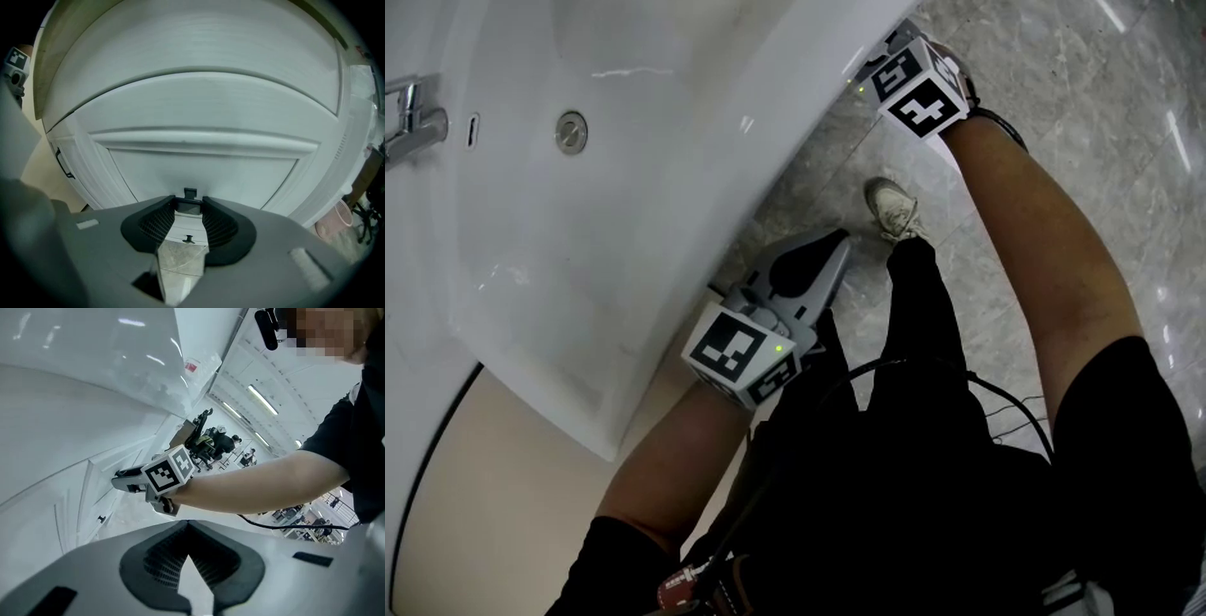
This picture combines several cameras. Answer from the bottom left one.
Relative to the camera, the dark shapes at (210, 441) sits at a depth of 2.36 meters.
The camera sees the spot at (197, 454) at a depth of 2.43 meters.
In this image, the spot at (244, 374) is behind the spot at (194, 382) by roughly 2.30 meters.
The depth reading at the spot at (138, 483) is 0.25 meters.
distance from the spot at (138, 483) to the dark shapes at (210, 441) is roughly 2.21 meters
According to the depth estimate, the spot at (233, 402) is 5.12 meters from the camera.
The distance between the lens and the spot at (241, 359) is 2.53 meters.
